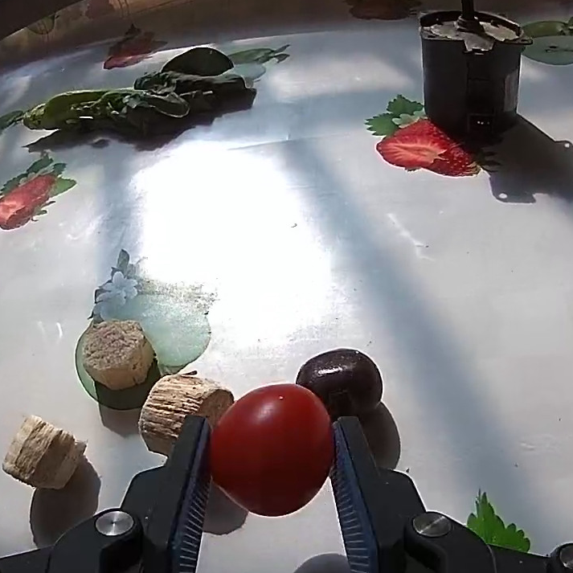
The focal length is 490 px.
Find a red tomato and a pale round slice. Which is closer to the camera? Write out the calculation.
Red tomato: at (271, 444), depth: about 10.2 cm
Pale round slice: at (119, 357), depth: about 17.1 cm
Depths: 10.2 < 17.1
Closer to the camera: red tomato
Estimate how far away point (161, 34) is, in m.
0.467
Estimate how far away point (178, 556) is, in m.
0.072
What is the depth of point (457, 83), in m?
0.227
